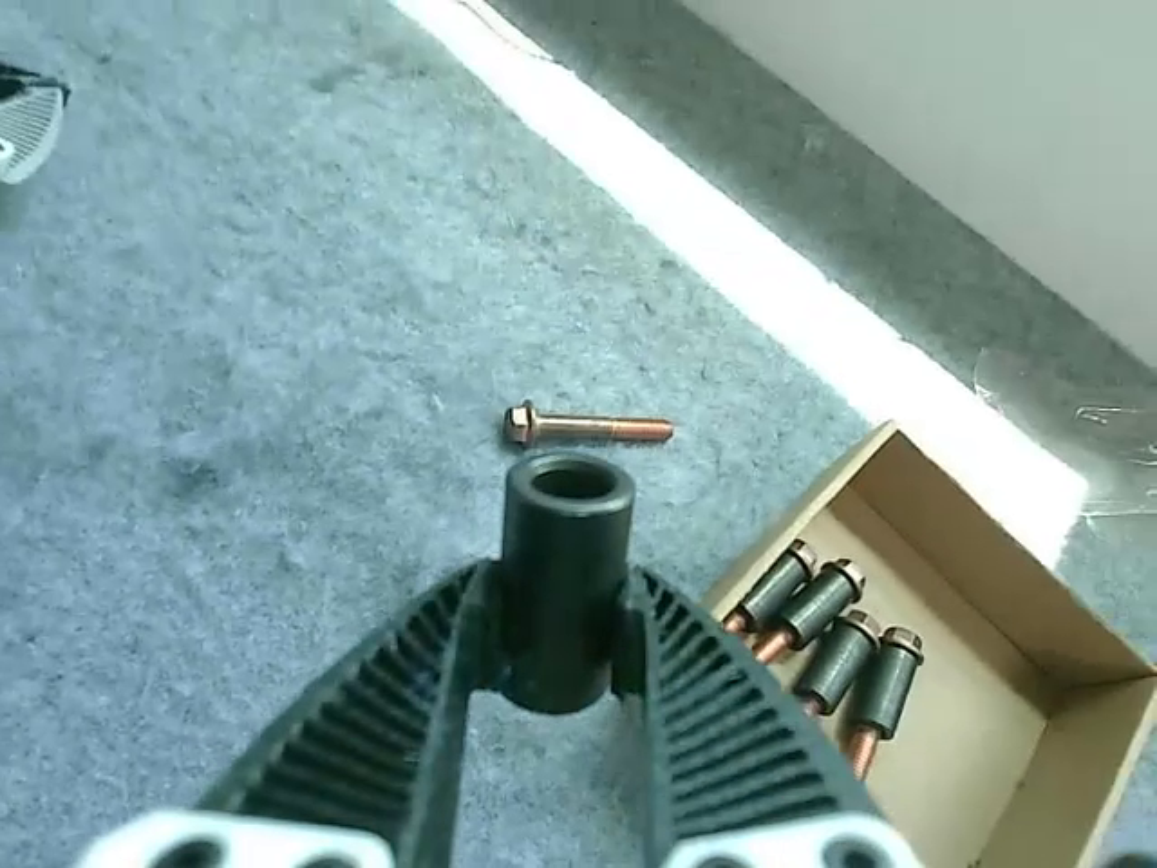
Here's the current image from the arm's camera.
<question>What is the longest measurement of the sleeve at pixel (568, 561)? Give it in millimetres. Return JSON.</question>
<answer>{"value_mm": 41}</answer>
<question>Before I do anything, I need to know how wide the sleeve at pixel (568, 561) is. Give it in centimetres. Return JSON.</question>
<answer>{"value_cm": 1.8}</answer>
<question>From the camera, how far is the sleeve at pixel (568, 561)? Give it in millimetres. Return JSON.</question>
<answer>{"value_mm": 117}</answer>
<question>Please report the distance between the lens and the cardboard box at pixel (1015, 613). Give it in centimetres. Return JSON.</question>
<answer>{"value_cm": 36.1}</answer>
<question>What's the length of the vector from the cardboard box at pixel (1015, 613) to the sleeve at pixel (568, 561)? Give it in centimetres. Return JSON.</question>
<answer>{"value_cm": 31.3}</answer>
